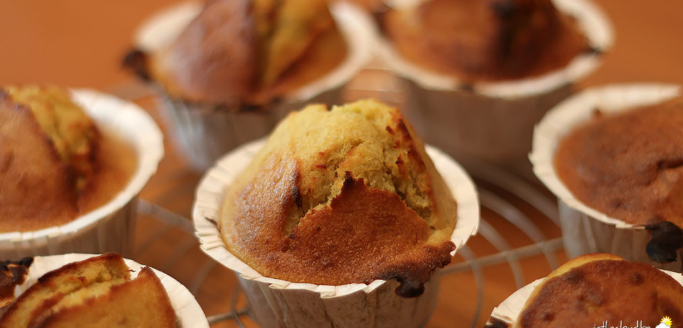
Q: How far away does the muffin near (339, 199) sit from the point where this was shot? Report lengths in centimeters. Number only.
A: 23.7
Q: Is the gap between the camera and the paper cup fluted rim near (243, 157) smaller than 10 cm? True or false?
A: false
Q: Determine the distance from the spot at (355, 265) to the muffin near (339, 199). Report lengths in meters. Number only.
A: 0.016
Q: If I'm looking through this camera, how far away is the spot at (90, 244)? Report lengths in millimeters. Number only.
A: 264
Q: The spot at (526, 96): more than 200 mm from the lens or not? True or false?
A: true
